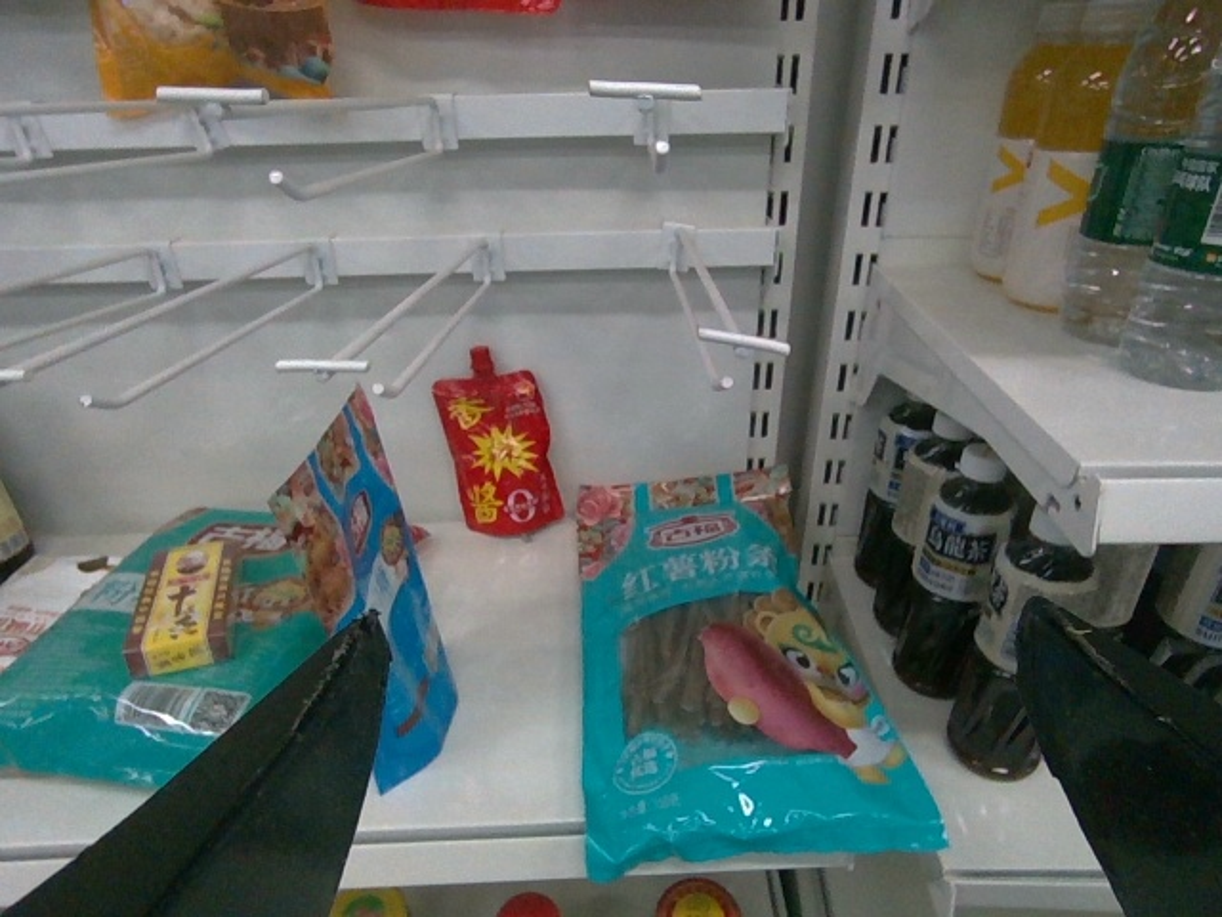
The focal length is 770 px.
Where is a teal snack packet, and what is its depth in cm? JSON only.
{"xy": [737, 669], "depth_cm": 49.6}
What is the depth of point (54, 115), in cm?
53.3
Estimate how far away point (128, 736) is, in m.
0.458
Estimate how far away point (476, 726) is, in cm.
51.8
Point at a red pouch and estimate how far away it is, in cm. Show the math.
Pixel: (501, 447)
Edge pixels: (474, 346), (523, 533)
Size in pixels = √((523 - 474)² + (533 - 346)²) = 193 px
True size ≈ 17.7 cm
Depth = focal length · true size / size in pixels = 770 · 17.7 / 193 = 70.6 cm
